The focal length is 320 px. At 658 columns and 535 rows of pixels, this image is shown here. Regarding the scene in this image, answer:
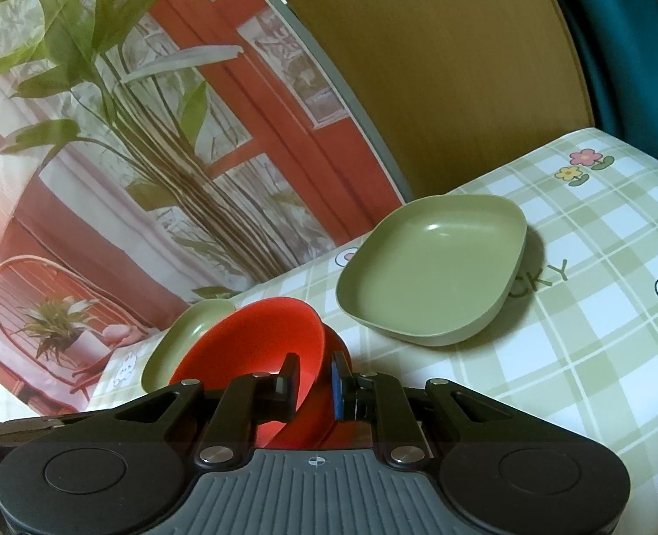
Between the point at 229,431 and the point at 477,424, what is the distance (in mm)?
56

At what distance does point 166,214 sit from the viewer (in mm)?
403

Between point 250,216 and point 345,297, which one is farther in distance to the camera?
point 250,216

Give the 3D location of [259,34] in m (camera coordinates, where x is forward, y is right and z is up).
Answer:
(0.268, -0.069, 0.243)

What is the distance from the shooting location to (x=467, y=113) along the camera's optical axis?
0.339 m

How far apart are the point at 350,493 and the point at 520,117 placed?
431 mm

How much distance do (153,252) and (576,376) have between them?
51.9 centimetres

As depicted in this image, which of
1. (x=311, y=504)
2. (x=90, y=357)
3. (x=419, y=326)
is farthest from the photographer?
(x=90, y=357)

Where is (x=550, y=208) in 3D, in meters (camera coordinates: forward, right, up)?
(0.237, 0.198, 0.054)

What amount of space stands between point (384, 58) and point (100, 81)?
33.5 cm

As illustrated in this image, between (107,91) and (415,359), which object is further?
(107,91)

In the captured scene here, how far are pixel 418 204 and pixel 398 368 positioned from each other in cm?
15.7

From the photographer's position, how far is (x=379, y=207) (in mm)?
393

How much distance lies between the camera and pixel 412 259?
285mm

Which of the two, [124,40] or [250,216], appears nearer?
[124,40]

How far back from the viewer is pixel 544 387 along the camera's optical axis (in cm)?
14.6

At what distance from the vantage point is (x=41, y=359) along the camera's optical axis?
1.831 feet

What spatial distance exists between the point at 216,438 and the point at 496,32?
42.6 cm

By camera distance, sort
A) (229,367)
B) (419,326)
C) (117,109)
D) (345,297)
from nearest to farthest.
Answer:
(229,367) → (419,326) → (345,297) → (117,109)

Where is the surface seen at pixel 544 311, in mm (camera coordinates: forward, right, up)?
(180, 143, -27)

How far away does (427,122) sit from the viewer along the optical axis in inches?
13.78

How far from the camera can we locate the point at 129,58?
26.2 cm

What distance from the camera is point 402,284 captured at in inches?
10.80
